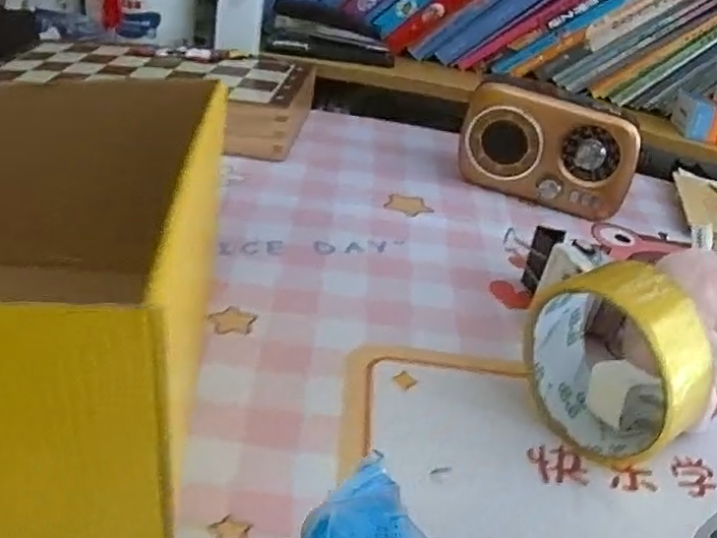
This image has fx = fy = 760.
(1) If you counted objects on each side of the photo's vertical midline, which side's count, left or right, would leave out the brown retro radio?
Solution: left
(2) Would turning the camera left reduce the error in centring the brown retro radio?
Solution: no
